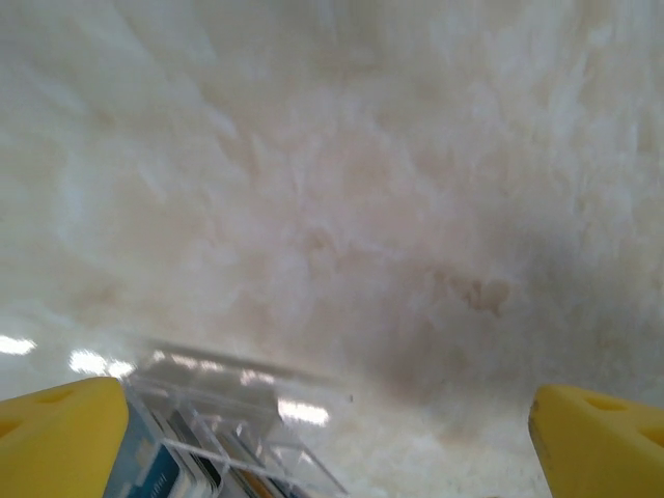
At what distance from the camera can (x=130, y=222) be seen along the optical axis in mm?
196

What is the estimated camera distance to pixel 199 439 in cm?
20.1

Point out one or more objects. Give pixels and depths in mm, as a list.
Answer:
- bluish card (156, 474): 183 mm
- rack (244, 420): 243 mm

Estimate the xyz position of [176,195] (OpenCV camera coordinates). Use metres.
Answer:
(-0.073, -0.028, 0.202)

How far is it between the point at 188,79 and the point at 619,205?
35.1 centimetres

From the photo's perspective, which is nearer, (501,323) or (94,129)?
(94,129)

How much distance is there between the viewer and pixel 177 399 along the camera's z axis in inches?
8.78

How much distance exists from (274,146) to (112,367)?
0.141m

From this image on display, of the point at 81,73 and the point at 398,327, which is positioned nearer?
the point at 81,73

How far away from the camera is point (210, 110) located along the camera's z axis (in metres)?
0.200

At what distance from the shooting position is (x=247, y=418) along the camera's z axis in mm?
243

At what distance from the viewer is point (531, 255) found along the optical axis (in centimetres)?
31.1

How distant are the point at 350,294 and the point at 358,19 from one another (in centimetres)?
15.6

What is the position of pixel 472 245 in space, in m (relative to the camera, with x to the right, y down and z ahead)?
(0.103, -0.005, 0.285)

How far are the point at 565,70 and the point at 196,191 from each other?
26.8 centimetres

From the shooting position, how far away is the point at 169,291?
21.0 cm

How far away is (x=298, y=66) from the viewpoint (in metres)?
0.212

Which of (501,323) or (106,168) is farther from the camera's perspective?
(501,323)
